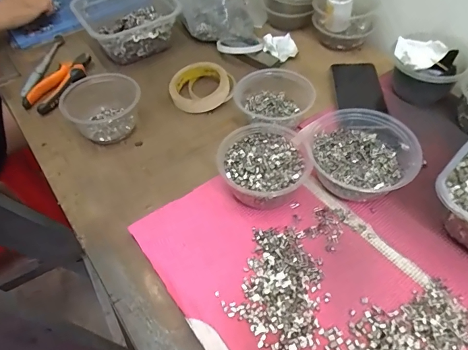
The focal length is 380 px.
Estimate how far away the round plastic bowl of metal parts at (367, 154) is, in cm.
49.5
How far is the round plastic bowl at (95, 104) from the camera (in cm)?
58.6
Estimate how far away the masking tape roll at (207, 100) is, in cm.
63.6
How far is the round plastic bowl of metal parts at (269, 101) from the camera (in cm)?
57.2
